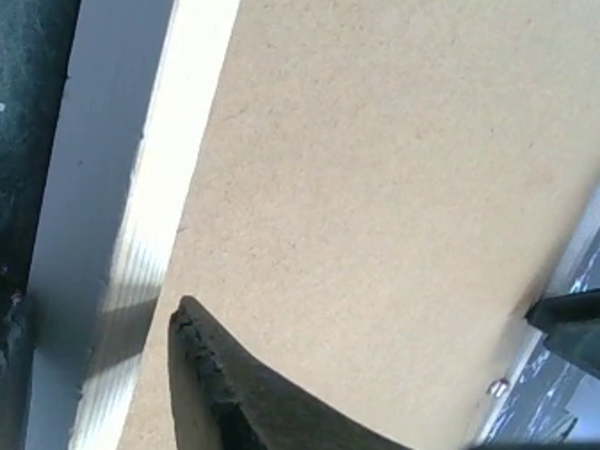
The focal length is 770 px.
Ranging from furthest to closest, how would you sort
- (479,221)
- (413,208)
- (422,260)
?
(479,221)
(422,260)
(413,208)

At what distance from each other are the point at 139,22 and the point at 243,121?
0.047 metres

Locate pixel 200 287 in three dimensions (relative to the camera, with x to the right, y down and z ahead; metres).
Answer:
(-0.023, 0.014, 0.175)

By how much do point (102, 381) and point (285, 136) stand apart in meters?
0.068

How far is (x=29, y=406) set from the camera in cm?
14.3

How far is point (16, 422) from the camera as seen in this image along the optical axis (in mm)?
118

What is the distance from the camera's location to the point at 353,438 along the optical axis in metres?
0.083

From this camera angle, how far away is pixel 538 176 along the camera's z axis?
0.327 m

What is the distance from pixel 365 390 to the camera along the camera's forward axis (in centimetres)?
29.4

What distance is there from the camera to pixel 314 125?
0.593 feet

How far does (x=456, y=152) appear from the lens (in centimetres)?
25.3

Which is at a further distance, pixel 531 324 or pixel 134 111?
pixel 531 324

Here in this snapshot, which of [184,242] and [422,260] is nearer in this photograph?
[184,242]

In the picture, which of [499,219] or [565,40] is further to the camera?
[499,219]

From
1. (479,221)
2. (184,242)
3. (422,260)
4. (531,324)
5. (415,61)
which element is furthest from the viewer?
(531,324)

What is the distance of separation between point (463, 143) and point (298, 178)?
0.086m

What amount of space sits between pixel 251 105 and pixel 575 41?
168 millimetres

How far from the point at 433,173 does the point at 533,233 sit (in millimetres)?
124

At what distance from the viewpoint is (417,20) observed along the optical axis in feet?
0.642

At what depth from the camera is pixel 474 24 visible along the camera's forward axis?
22.1 centimetres

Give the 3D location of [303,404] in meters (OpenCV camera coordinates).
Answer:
(0.000, 0.021, 0.093)

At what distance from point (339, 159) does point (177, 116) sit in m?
0.079

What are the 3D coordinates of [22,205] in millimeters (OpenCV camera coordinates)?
(-49, -3, 130)
